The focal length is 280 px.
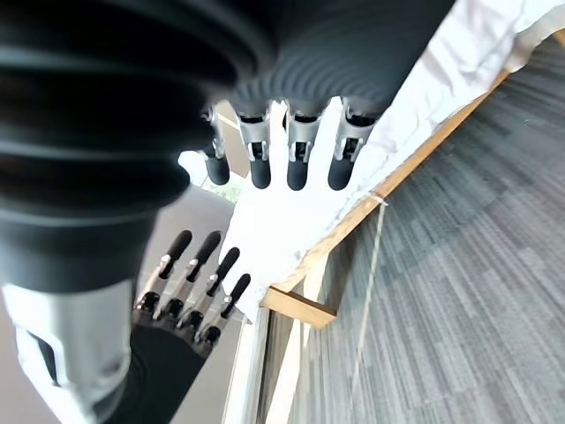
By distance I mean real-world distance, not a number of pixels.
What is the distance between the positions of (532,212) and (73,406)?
942 millimetres

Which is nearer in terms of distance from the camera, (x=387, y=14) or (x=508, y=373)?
(x=387, y=14)

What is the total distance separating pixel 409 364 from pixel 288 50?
0.97 meters

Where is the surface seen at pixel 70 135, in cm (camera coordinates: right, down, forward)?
(-4.1, -1.8, 5.8)

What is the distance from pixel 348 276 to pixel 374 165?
701mm

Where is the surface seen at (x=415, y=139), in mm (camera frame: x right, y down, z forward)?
(371, -219, 712)

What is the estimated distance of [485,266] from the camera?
0.74 meters

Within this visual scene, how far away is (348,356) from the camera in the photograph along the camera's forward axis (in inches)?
42.82

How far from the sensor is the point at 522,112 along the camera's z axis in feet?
2.79

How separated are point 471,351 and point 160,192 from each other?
863 millimetres

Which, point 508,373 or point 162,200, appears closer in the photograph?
point 162,200

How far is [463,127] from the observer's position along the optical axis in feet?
3.47

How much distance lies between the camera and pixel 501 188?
801 mm

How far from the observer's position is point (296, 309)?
51.19 inches

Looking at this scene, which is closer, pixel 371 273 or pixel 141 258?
pixel 141 258

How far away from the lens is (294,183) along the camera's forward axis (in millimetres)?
182

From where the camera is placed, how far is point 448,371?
2.332ft

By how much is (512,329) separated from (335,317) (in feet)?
2.36

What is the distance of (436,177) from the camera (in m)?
1.07

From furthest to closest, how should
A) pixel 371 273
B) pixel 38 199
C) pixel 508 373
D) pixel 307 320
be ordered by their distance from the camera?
1. pixel 307 320
2. pixel 371 273
3. pixel 508 373
4. pixel 38 199

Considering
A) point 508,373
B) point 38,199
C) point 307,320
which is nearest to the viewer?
point 38,199

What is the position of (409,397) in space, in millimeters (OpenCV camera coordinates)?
(390, 481, 781)

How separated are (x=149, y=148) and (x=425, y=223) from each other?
1117 millimetres
